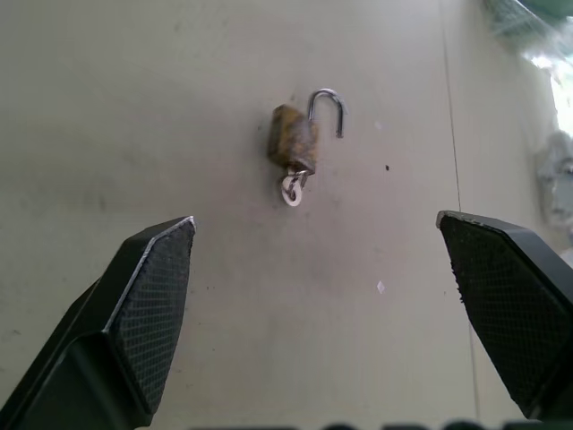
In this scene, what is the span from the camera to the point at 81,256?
10.0 centimetres

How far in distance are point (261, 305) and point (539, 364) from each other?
8.9 cm

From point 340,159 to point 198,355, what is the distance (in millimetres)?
119

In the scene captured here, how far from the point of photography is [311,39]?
7.51 inches

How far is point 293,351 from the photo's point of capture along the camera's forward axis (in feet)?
0.457

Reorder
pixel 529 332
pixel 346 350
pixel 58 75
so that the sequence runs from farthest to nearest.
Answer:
1. pixel 346 350
2. pixel 58 75
3. pixel 529 332

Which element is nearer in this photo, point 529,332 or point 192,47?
point 529,332

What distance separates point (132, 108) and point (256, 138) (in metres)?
0.052

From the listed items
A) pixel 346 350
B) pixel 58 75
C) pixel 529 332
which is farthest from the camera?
pixel 346 350

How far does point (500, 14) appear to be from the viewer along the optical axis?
387 mm

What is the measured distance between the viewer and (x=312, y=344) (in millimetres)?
147

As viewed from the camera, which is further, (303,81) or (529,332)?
(303,81)

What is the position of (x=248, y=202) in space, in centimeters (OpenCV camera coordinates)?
(-1.3, -0.5, 14.2)

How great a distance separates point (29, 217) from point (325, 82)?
0.495 feet

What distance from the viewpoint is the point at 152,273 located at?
7.2cm

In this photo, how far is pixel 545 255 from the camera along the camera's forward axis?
2.69 inches

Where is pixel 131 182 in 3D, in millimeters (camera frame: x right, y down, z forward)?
(-48, -10, 113)

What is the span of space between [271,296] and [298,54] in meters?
0.123

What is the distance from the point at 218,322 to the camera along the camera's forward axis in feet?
0.386

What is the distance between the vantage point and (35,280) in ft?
0.299

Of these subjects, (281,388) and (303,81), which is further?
(303,81)

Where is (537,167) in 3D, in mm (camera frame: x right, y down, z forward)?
(282, -52, 385)
